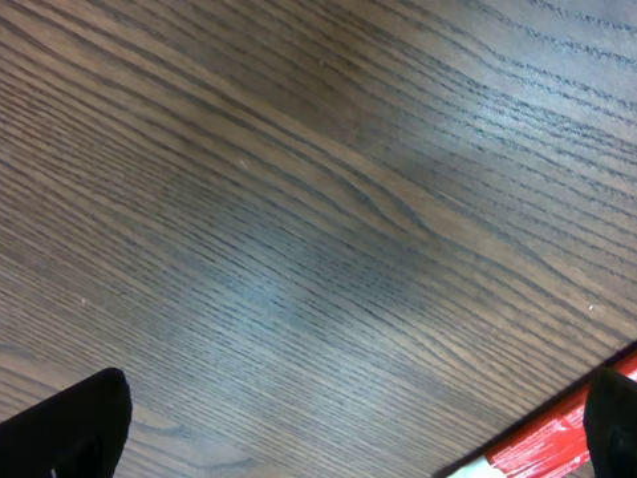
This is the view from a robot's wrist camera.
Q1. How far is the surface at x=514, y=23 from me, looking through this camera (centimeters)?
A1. About 13.6 cm.

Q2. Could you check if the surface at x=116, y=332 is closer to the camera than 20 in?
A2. Yes.

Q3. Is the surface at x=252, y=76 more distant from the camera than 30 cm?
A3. No.

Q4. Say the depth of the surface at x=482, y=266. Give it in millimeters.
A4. About 166 mm.

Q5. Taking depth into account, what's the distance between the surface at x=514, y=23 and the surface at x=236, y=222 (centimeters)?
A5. About 12.2 cm.

